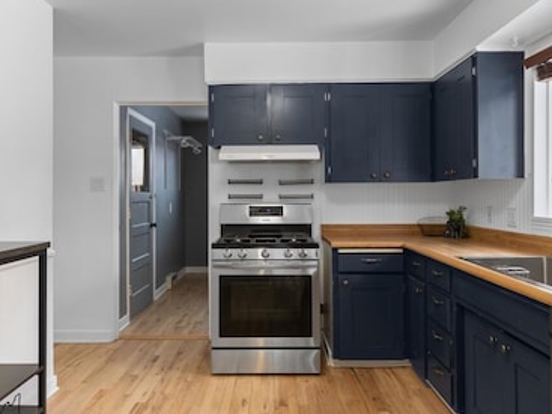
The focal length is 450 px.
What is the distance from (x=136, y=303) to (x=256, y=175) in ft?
6.33

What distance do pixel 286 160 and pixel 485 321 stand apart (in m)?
1.99

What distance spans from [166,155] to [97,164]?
212 cm

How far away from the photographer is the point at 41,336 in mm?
2022

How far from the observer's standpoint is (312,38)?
349cm

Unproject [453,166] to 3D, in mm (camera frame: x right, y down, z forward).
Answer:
(1248, -291, 3232)

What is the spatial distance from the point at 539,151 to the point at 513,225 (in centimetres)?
49

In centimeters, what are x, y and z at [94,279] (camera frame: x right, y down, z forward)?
(-156, 61, 386)

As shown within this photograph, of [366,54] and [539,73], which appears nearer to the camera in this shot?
[539,73]

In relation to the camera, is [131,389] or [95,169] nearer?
[131,389]

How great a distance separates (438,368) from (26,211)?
2.57 metres

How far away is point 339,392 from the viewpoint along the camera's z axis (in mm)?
2892

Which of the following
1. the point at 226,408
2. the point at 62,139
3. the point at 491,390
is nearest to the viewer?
the point at 491,390

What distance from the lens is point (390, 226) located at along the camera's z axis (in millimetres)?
3837

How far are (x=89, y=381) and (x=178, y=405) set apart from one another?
746 mm

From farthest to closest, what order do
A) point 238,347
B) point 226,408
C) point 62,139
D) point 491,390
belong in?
1. point 62,139
2. point 238,347
3. point 226,408
4. point 491,390

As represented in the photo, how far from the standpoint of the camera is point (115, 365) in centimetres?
334

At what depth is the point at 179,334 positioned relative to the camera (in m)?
4.04

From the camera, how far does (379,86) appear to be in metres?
3.62

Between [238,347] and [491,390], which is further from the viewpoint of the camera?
[238,347]

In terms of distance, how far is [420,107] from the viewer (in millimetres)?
3637

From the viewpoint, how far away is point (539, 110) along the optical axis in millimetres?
2781

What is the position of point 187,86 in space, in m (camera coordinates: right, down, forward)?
(-0.78, -1.06, 3.93)
